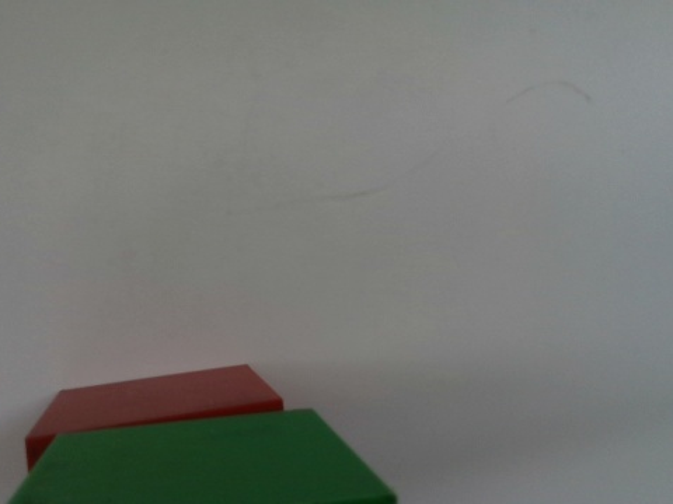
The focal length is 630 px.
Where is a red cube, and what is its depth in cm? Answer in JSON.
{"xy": [152, 408], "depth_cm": 13.7}
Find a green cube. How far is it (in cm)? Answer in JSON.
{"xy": [204, 462], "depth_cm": 10.6}
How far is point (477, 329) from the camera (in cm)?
17.6
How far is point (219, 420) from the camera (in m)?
0.127
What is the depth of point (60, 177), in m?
0.160
